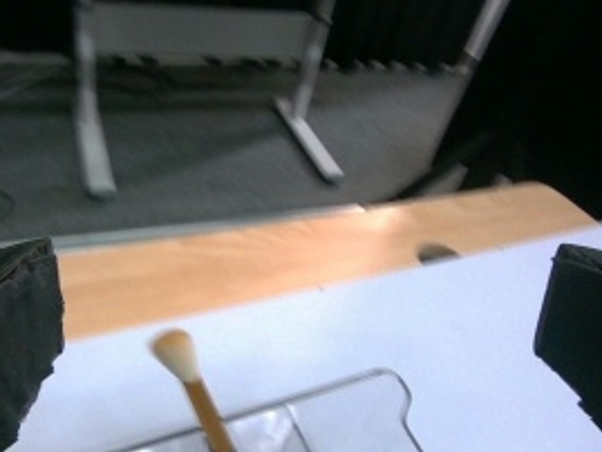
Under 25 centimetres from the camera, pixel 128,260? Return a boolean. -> false
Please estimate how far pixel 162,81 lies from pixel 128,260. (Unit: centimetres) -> 170.1 centimetres
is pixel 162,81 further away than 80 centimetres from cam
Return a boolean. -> true
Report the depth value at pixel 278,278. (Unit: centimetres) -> 40.4 centimetres or so.
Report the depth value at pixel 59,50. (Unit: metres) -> Somewhere near 1.826 metres.
